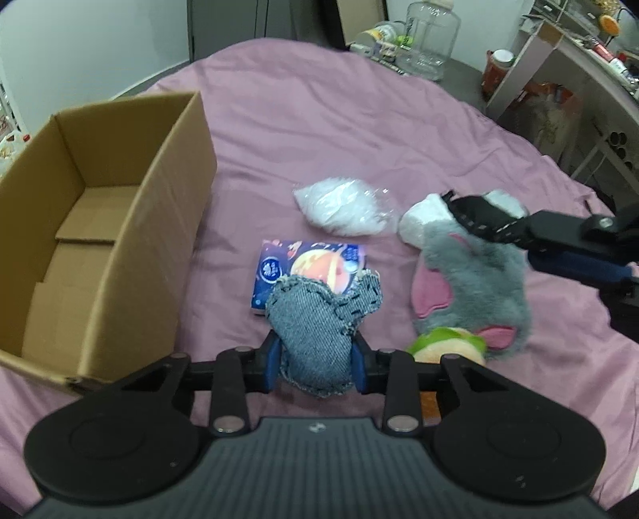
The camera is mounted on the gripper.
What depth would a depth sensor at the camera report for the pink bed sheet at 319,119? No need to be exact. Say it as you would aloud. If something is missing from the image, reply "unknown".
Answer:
Twelve inches.
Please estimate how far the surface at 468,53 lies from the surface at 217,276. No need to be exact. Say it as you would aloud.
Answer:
Thirty-seven inches.
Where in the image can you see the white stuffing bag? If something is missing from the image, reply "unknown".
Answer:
343,205
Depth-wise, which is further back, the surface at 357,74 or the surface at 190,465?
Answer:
The surface at 357,74.
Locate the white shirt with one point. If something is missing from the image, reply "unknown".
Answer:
unknown
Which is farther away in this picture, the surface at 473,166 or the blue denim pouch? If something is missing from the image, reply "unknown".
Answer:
The surface at 473,166.
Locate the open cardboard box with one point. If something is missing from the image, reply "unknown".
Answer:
100,223
